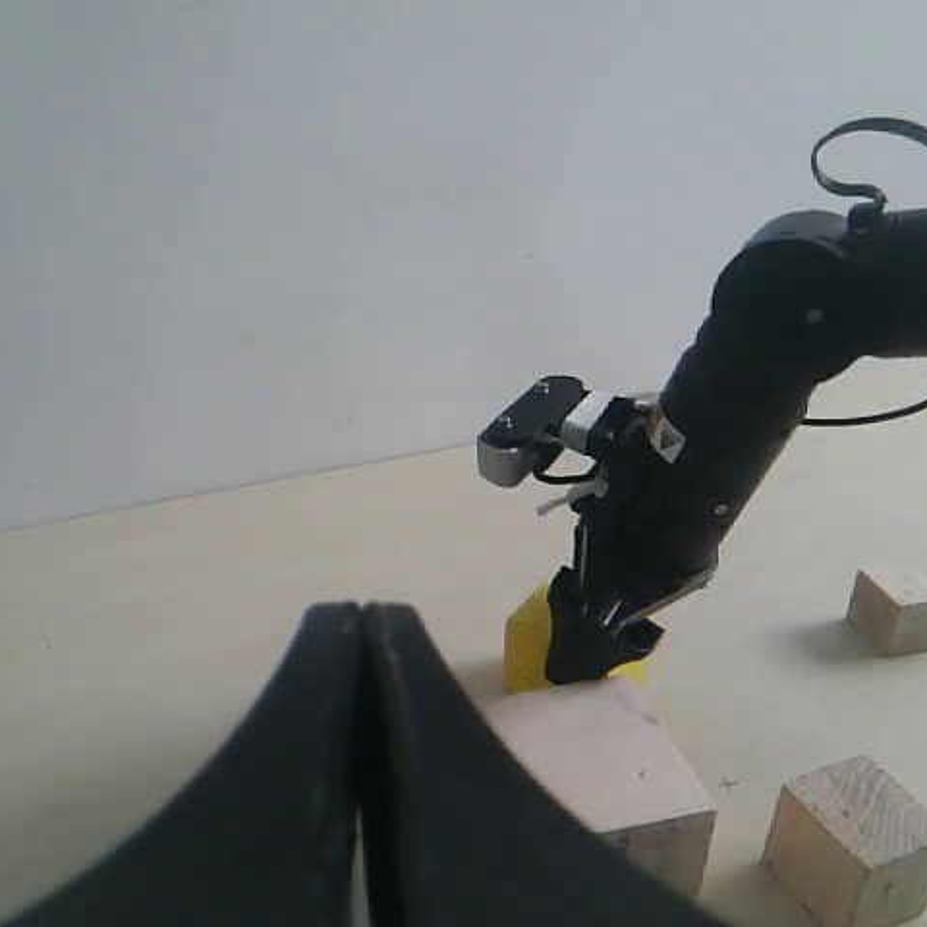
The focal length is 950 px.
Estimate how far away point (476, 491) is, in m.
0.75
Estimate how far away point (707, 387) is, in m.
0.40
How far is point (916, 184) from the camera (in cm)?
86.4
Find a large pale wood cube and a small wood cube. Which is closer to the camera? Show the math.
Large pale wood cube: pixel (597, 748), depth ≈ 41.1 cm
Small wood cube: pixel (900, 609), depth ≈ 56.2 cm
Compare the depths: 41.1 < 56.2
Answer: large pale wood cube
